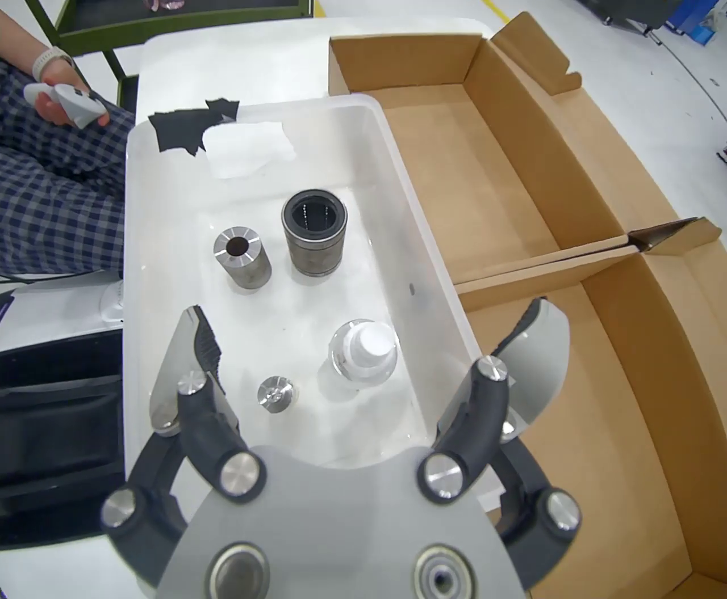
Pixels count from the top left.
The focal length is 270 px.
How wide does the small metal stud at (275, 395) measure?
1in.
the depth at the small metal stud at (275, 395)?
7in.
